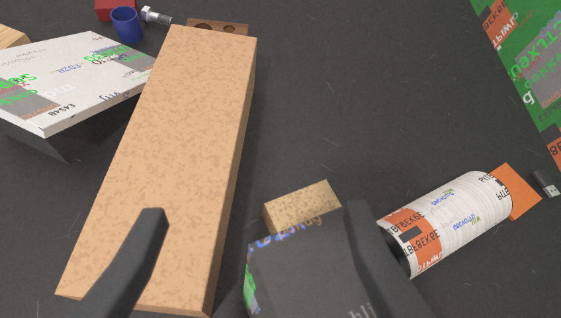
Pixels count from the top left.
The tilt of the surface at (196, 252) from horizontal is 0°.
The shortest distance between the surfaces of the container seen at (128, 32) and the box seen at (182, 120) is 8.0 centimeters.
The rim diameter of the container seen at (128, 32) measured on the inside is 2.7 centimeters.
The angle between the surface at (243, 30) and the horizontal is 0°.
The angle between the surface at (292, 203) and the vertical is 90°.
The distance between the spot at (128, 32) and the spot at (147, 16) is 4.0 centimeters.
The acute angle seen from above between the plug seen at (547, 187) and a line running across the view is 72°.
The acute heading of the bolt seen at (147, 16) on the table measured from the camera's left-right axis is 15°.
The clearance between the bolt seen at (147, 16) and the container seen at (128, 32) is 0.9 centimeters.
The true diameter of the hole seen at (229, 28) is 1.4 centimeters.
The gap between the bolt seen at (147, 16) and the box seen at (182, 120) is 8.2 centimeters.
